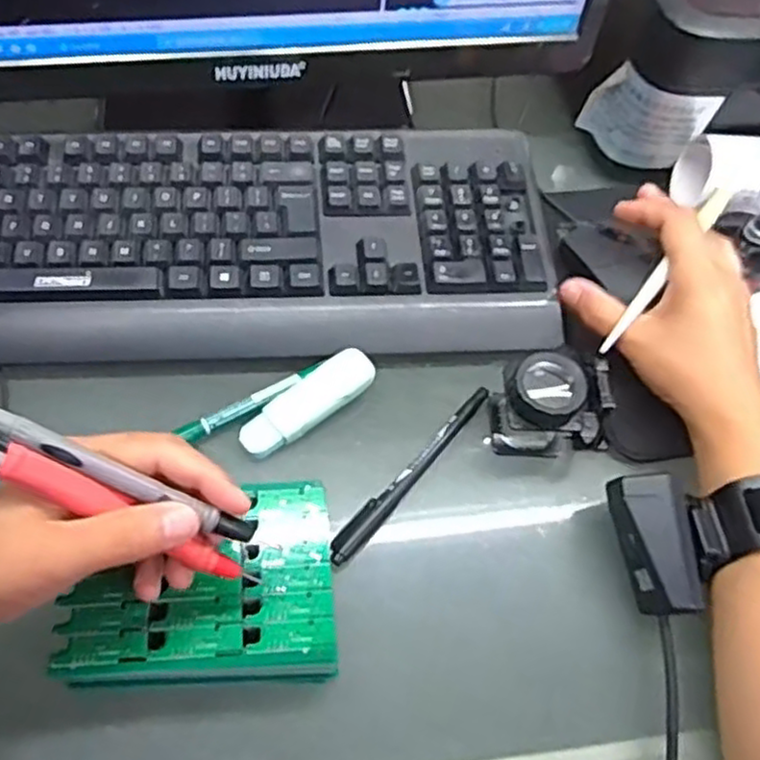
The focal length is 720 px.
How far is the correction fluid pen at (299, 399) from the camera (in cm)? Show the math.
Edges: (244, 448), (370, 359)
Physical size across the view: about 8.9 cm
Apparent size = sqrt((370 - 244)^2 + (448 - 359)^2) = 154 px
Distance from the camera = focal length * physical size / apparent size = 720 * 8.9 / 154 = 41.6 cm
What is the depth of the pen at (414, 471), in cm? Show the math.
Edges: (489, 390), (330, 561)
Physical size across the view: about 13.2 cm
Apparent size = sqrt((489 - 330)^2 + (561 - 390)^2) = 233 px
Distance from the camera = focal length * physical size / apparent size = 720 * 13.2 / 233 = 40.8 cm
